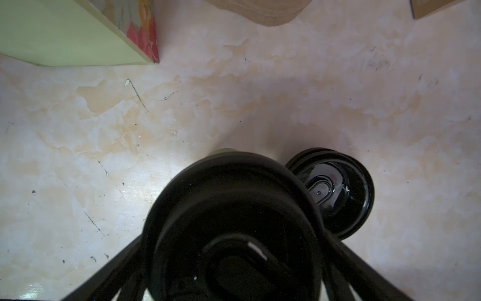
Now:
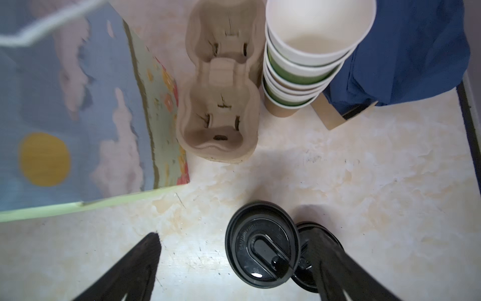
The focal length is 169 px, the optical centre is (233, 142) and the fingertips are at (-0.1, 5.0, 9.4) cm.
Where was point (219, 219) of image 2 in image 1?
[209, 138]
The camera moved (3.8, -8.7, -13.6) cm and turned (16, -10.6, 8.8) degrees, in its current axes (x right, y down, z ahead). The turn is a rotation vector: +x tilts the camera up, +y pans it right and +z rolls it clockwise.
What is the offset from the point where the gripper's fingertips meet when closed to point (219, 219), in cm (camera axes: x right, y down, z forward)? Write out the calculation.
Match in image 1: (209, 138)
Lens distortion: small, but non-square pixels can throw off triangulation
Depth by eye ≈ 31.5 cm
Right of the camera ≈ -2.7 cm
Down from the camera ≈ 13.4 cm
From the fingertips = (right, down, depth) - fingertips = (-2.7, 13.4, 31.5) - (-0.1, 5.0, 9.4) = (-2.6, 8.4, 22.1) cm
Would closing now pinch that exact spot? no
